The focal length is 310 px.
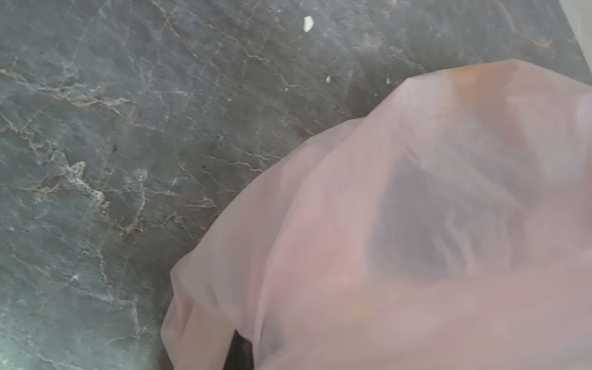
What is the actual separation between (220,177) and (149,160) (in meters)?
0.04

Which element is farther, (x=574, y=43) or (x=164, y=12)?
(x=574, y=43)

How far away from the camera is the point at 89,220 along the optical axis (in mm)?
120

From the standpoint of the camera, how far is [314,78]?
18.7 cm

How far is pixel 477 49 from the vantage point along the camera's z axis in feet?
0.94

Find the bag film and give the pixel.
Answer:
[435,259]

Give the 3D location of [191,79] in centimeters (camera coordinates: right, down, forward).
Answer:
(-5.3, -5.0, 14.5)

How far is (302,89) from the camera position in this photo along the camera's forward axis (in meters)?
0.18

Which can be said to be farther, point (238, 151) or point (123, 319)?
point (238, 151)

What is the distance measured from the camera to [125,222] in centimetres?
12.7

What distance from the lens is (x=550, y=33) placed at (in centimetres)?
36.6

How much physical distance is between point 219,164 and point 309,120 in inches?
2.43

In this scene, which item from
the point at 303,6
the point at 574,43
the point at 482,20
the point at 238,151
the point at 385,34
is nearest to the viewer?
the point at 238,151

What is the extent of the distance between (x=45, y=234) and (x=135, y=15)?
0.10 m

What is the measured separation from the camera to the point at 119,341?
0.410 feet

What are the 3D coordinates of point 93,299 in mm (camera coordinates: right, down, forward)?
(-84, 44, 120)

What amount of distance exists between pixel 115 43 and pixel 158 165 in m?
0.06

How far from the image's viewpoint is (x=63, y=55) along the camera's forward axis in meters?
0.12
